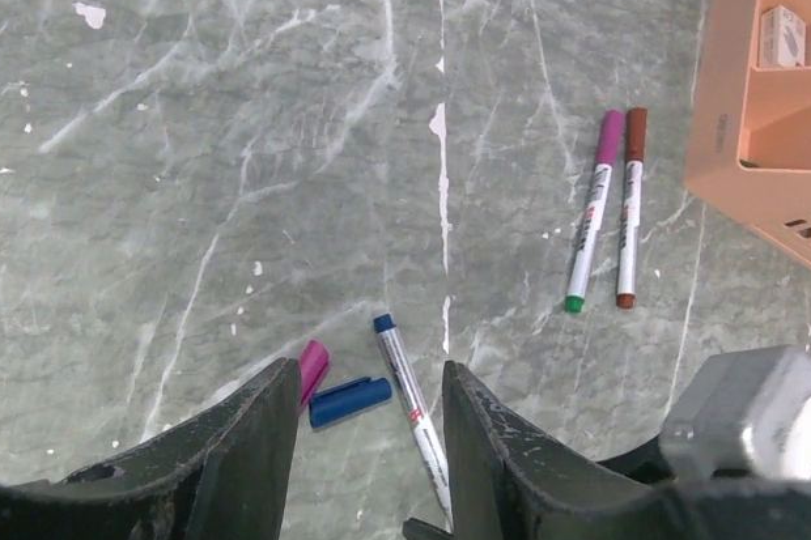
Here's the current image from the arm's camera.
If a sensor reports each object's distance from the lens in meters, which reading would be higher, the magenta pen cap at (313, 360) or the blue cap at (340, 400)?
Answer:
the magenta pen cap
Does the magenta pen cap at (313, 360) miss out on being the less distant of it and the blue cap at (340, 400) from the lens?
Answer:
yes
